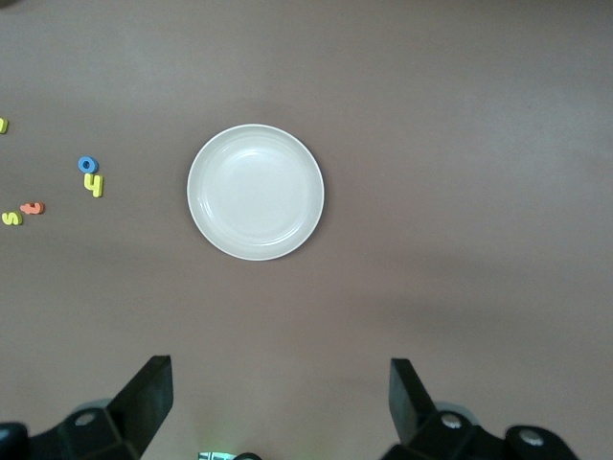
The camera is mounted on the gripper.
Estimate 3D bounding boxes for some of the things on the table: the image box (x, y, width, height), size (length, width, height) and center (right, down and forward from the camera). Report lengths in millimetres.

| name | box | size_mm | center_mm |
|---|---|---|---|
| white plate | [187, 125, 137, 136] | [195, 195, 20] | [-75, -54, 555] |

